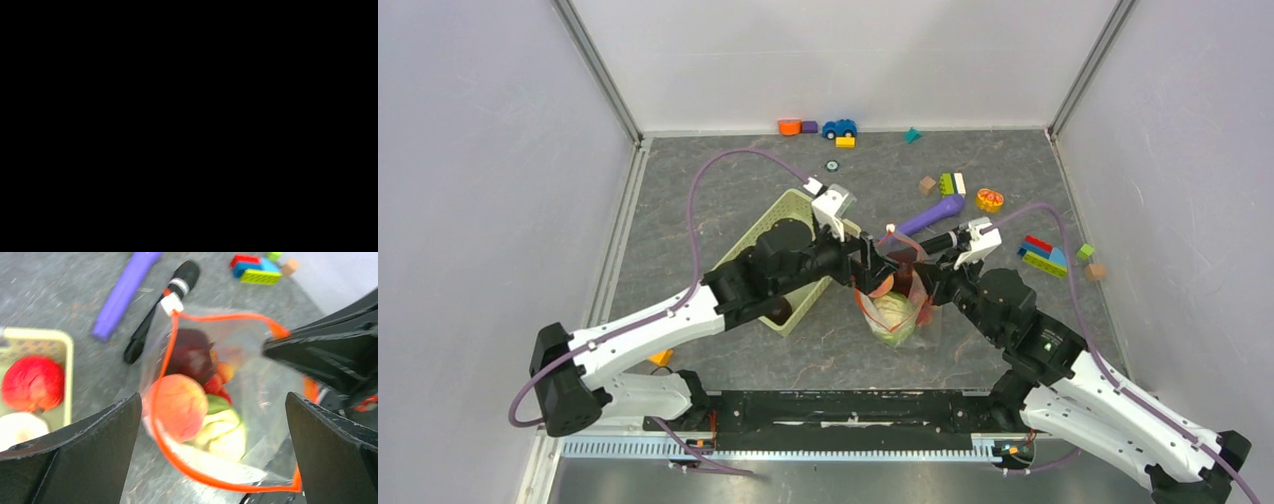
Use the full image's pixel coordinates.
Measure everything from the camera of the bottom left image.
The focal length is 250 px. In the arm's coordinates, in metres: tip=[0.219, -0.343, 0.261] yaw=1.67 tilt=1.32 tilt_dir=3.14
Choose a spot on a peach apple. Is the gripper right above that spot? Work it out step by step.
Peach apple: pixel (179, 407)
Where the gripper would land: (176, 427)
Offset right in the image ≈ 0.000 m
Offset up in the image ≈ 0.017 m
Image right, in the arm's axes = (cos(yaw), sin(yaw)) = (cos(1.67), sin(1.67)) = (-0.099, 0.995)
Image up, in the arm's axes = (-sin(yaw), cos(yaw)) = (-0.995, -0.099)
Move = offset right × image right + offset up × image up = 0.000 × (-0.099, 0.995) + 0.017 × (-0.995, -0.099) = (-0.017, -0.002) m
Goal = tip + move = (0.219, -0.343) + (-0.017, -0.002) = (0.202, -0.345) m
Length of the move = √((-0.017)² + (-0.002)²) = 0.017 m
Lined up (within 0.02 m)? 0.017 < 0.02, so yes
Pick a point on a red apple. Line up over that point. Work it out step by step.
Red apple: pixel (33, 383)
Where the gripper would land: (176, 427)
Offset right in the image ≈ -0.146 m
Offset up in the image ≈ 0.054 m
Image right, in the arm's axes = (cos(yaw), sin(yaw)) = (cos(1.67), sin(1.67)) = (-0.099, 0.995)
Image up, in the arm's axes = (-sin(yaw), cos(yaw)) = (-0.995, -0.099)
Move = offset right × image right + offset up × image up = -0.146 × (-0.099, 0.995) + 0.054 × (-0.995, -0.099) = (-0.039, -0.151) m
Goal = tip + move = (0.219, -0.343) + (-0.039, -0.151) = (0.180, -0.494) m
Length of the move = √((-0.039)² + (-0.151)²) = 0.156 m
Lined up before the move (within 0.02 m)? 0.156 ≥ 0.02, so no
